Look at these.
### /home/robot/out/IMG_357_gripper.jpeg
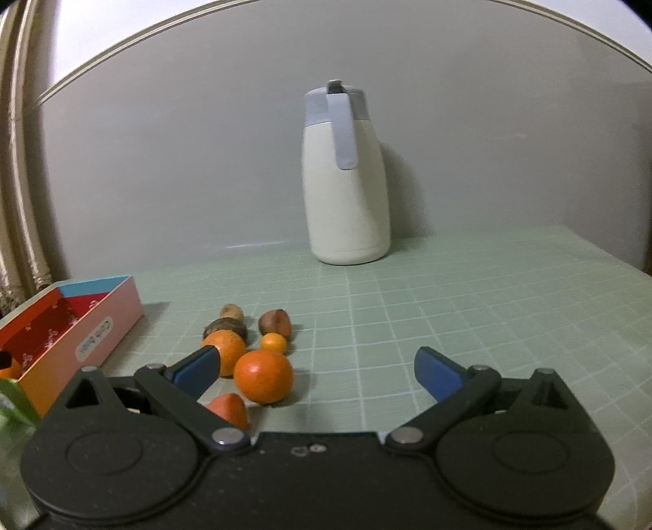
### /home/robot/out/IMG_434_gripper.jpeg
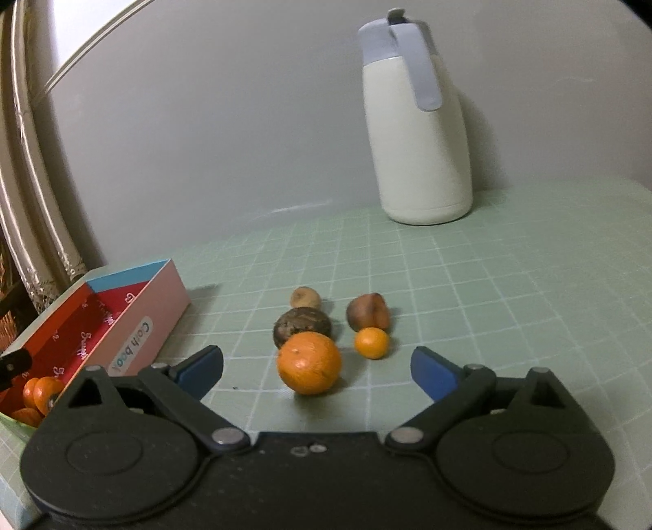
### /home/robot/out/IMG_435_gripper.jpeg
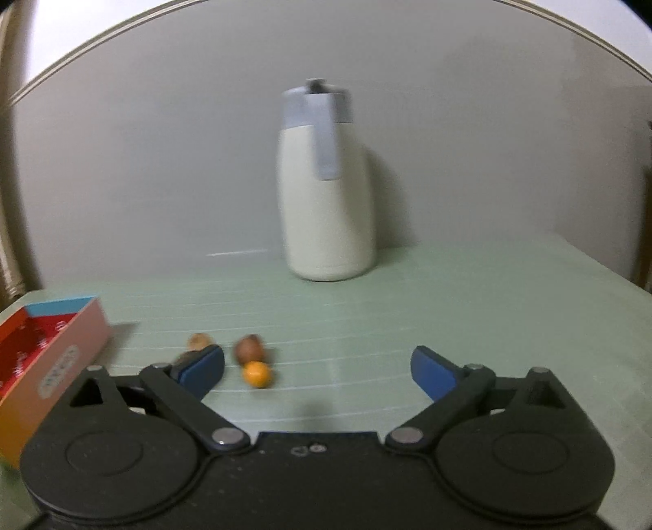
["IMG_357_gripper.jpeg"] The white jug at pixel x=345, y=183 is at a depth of 400 mm.
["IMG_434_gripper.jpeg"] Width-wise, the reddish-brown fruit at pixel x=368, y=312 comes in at 32 mm.
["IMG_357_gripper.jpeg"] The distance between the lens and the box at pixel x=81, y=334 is 232 mm.
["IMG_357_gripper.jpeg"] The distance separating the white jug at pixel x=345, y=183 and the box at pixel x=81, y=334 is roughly 372 mm.
